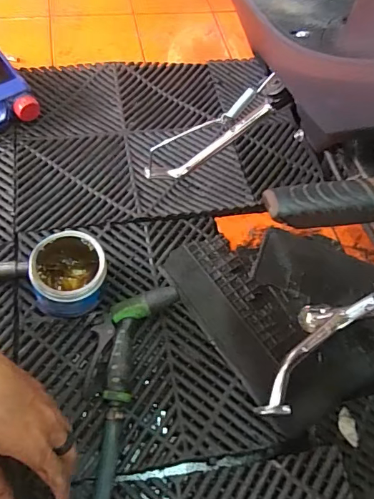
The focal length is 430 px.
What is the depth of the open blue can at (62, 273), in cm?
60.3
